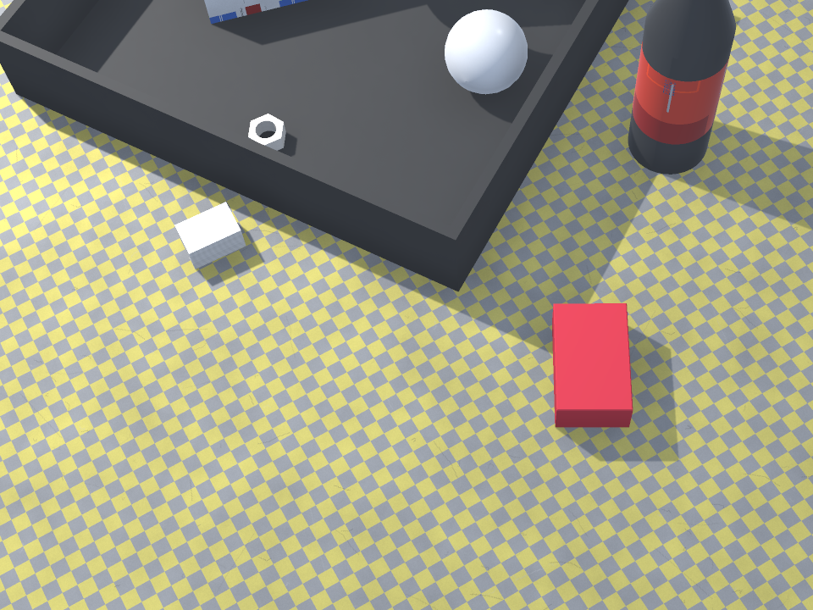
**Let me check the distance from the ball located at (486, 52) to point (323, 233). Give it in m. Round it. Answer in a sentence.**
Going straight from the ball located at (486, 52) to point (323, 233) covers 0.18 m.

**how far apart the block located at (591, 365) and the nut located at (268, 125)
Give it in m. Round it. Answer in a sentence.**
As the crow flies, the block located at (591, 365) to the nut located at (268, 125) is 0.32 m.

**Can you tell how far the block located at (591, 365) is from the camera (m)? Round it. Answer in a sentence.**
In camera coordinates, the block located at (591, 365) has a depth of 0.92 m.

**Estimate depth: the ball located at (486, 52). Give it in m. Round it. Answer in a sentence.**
Measured from the camera, the ball located at (486, 52) is 1.01 m away.

